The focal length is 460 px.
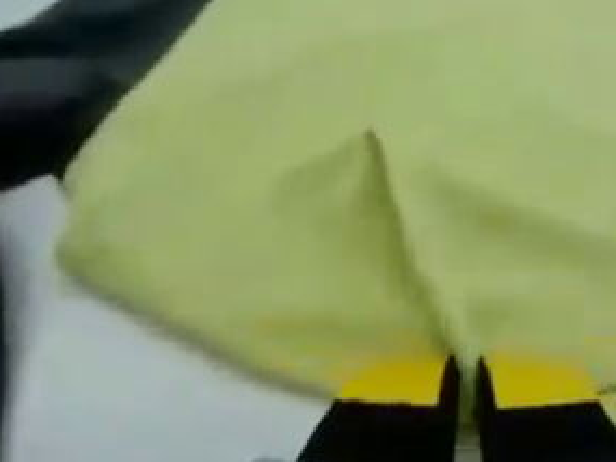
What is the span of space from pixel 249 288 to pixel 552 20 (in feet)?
0.604

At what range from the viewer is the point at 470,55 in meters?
0.170

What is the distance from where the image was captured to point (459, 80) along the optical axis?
0.538 ft

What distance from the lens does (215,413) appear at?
0.119m

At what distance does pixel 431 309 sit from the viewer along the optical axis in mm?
125

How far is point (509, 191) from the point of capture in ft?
0.459

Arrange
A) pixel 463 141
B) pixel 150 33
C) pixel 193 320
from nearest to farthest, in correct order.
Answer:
pixel 193 320 < pixel 463 141 < pixel 150 33

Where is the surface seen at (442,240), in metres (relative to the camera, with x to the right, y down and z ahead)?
(0.040, 0.003, 0.134)

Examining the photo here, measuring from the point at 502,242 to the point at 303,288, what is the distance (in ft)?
0.205

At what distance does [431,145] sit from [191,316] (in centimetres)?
9.5

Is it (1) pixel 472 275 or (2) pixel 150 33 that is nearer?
(1) pixel 472 275

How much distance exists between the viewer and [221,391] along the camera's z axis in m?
0.122

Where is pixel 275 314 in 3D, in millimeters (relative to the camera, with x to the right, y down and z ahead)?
(-10, 23, 129)

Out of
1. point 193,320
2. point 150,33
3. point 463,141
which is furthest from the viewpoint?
point 150,33

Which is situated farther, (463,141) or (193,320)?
(463,141)

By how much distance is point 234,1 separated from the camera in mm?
186

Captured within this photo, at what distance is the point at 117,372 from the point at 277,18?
0.483 ft

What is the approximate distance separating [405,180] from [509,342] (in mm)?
60

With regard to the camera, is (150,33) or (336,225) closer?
(336,225)

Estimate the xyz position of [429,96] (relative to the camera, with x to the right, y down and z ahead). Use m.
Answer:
(0.044, -0.050, 0.160)

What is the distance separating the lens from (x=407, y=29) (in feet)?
0.579

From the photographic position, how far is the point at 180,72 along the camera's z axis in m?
0.168

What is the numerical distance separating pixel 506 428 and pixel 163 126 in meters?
0.140
